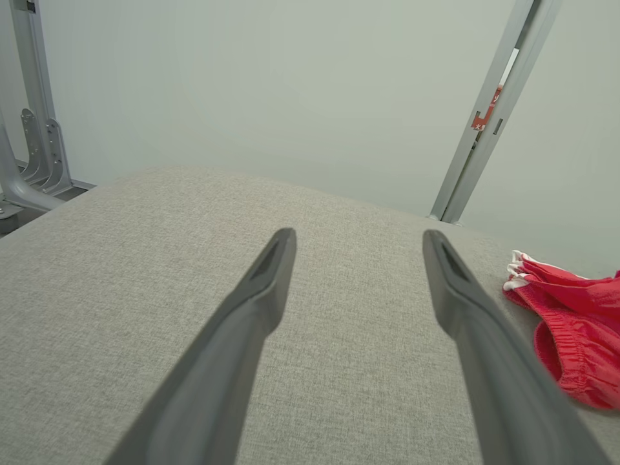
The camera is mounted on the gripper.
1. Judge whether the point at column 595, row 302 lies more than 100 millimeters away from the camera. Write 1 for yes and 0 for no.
1
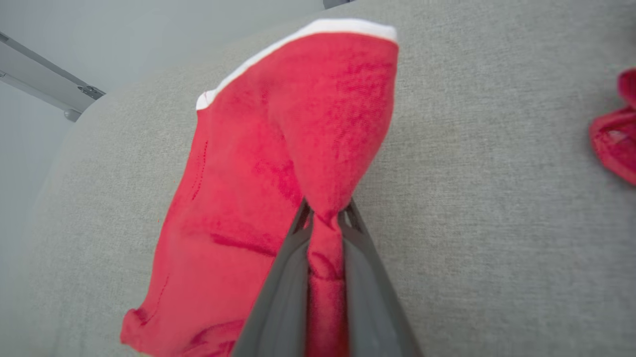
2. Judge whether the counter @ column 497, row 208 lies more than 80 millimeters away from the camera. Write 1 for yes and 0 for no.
1
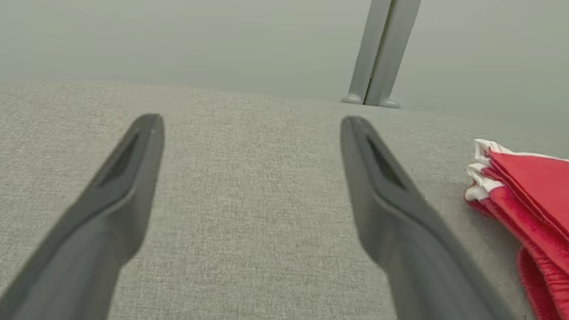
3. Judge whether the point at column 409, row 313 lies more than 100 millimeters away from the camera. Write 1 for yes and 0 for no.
0
